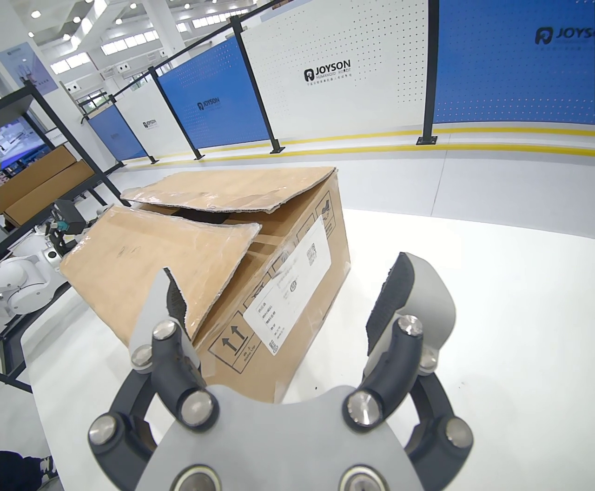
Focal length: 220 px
How far back from the lens is point (196, 80)? I need it in centimetres. A rough figure will do. Answer: around 231 cm
Guess how far point (247, 166) is from the lens. I need it in centimetres. A rough figure will do. Answer: around 242 cm
does point (400, 436) sit further than 10 cm away from the lens Answer: yes
Point (345, 320): less than 70 cm from camera? Answer: yes
I'd like the distance from the camera to point (464, 318). I need it in centimetres. A rough figure will do. Answer: around 25 cm
From where the camera sits, does point (536, 295) lie nearer than point (80, 418)? Answer: yes
Between point (345, 320) and point (247, 166), what's the distance? I need it in centimetres. A rough figure will do. Answer: around 240 cm
How far is point (80, 418) to point (196, 80)? I need it in centimetres. A rough figure will do. Answer: around 295 cm
